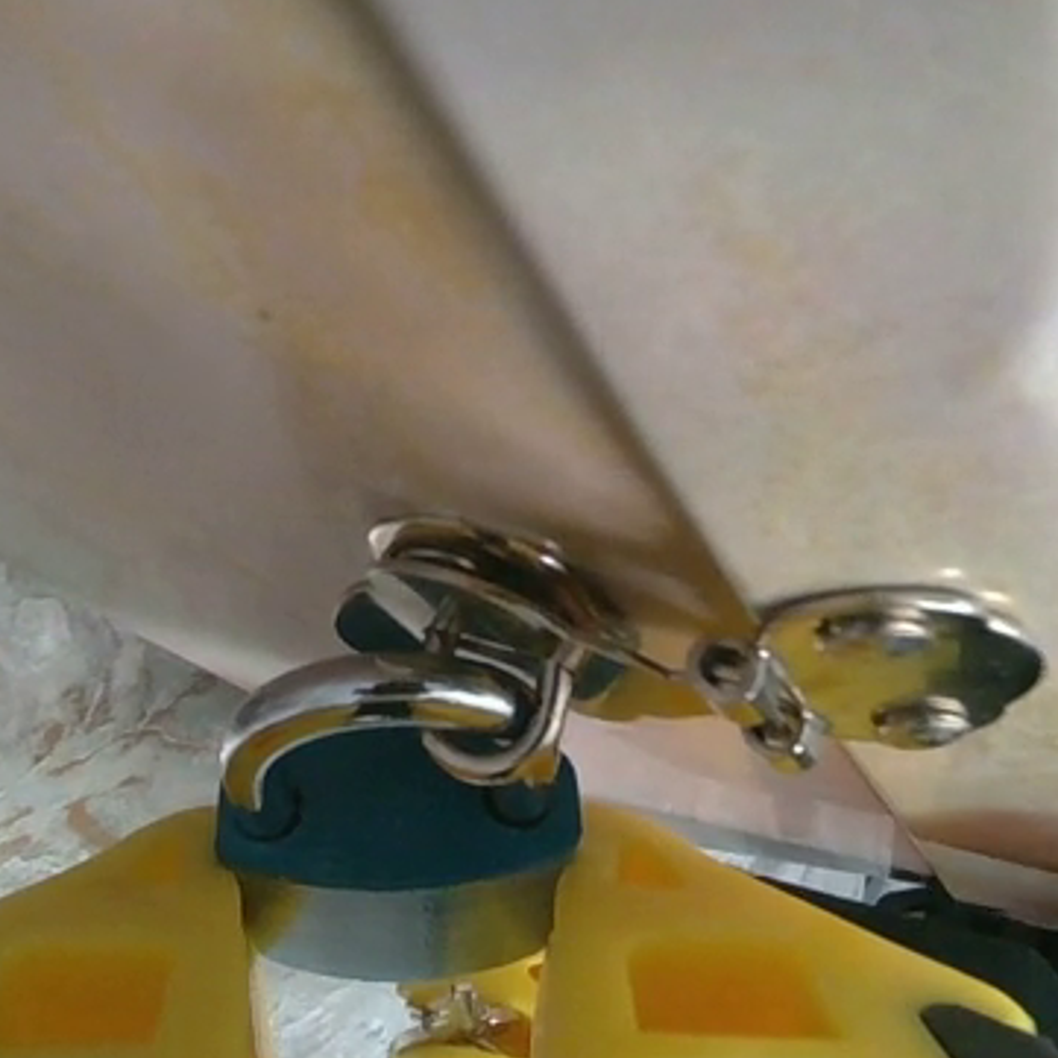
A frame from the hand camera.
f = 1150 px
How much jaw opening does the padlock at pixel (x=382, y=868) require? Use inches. approx. 1.0in
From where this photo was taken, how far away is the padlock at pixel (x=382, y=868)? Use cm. approx. 7.8cm
